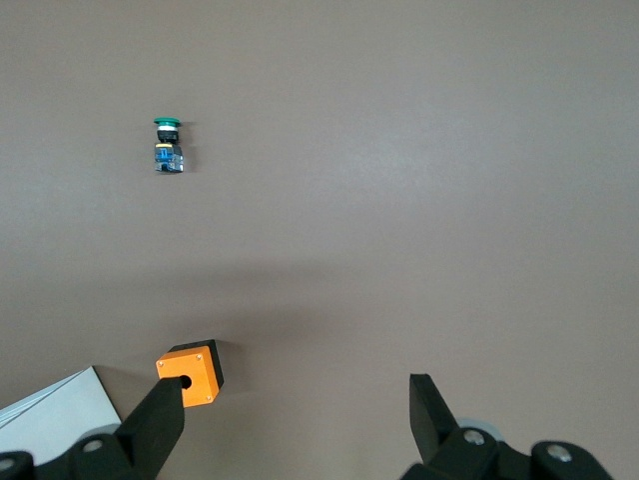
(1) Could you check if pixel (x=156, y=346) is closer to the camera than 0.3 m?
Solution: No
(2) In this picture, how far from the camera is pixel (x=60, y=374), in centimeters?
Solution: In this image, the depth of pixel (x=60, y=374) is roughly 64.2 cm.
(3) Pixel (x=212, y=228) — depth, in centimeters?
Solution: Pixel (x=212, y=228) has a depth from the camera of 61.2 cm.
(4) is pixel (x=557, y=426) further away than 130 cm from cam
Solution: No
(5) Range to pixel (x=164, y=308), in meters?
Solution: The estimated depth of pixel (x=164, y=308) from the camera is 0.627 m.
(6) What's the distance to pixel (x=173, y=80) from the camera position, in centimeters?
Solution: Measured from the camera, pixel (x=173, y=80) is 59.1 cm away.
